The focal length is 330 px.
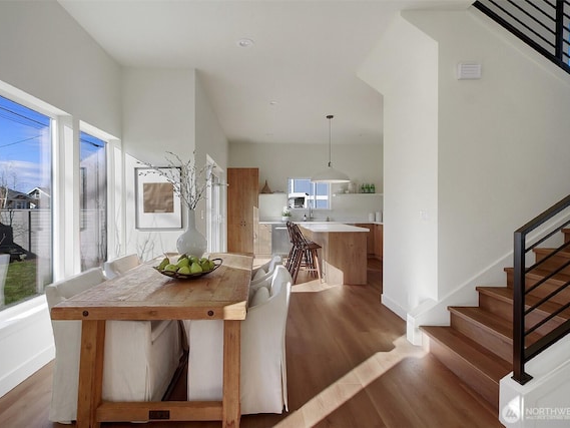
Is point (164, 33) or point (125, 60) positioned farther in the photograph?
point (125, 60)

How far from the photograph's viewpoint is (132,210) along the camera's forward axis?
4.06 meters

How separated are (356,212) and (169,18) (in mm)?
6939

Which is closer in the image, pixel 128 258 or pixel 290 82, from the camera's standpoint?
pixel 128 258

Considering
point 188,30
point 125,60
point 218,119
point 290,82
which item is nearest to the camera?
point 188,30

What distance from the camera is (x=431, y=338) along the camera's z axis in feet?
9.25

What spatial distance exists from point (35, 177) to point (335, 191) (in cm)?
718

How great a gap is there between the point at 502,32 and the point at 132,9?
10.5 feet

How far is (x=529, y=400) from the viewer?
1.78 m

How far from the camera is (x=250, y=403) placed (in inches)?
77.2

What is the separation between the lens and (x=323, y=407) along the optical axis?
2.06 meters

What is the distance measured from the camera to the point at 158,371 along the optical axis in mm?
2005

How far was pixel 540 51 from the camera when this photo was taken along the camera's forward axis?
2949mm

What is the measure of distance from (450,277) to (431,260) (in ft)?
0.67

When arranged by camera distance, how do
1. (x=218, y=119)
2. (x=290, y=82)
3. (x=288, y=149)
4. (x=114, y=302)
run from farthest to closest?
1. (x=288, y=149)
2. (x=218, y=119)
3. (x=290, y=82)
4. (x=114, y=302)

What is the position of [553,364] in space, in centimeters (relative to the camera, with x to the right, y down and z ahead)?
(143, 80, 182)

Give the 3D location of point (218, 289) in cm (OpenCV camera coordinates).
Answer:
(-39, 45, 197)

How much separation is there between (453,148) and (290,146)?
6.21 meters

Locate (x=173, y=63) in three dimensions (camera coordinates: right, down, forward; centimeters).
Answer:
(-131, -177, 388)

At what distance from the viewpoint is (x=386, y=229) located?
419cm

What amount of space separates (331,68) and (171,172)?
2333 mm

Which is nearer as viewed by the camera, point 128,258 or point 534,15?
point 128,258

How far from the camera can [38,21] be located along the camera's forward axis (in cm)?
248
